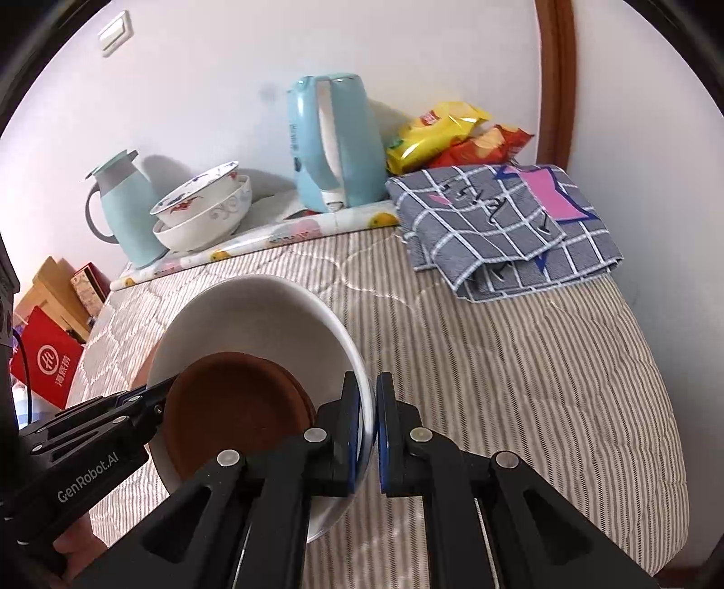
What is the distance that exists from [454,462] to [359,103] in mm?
399

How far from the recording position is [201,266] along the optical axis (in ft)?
1.289

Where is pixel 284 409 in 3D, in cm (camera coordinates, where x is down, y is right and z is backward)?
(4.4, -3.6, -11.2)

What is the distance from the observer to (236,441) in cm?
10.6

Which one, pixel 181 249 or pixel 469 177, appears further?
pixel 181 249

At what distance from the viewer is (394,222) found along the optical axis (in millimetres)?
357

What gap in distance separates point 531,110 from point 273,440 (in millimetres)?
655

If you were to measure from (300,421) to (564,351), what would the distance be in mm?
246

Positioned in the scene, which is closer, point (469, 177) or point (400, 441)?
point (400, 441)

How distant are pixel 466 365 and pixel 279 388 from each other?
173 millimetres

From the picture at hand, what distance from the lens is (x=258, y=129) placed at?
41.1cm

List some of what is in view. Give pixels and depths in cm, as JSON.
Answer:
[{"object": "white plate", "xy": [254, 308], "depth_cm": 13.2}]

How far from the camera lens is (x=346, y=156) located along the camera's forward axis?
1.091 feet

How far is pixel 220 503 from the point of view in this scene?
0.155 ft

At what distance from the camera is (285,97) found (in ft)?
1.220

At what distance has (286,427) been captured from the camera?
0.110 meters

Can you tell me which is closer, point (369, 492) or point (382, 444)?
point (382, 444)

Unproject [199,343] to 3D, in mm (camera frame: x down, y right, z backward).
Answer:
(19, -92, -132)
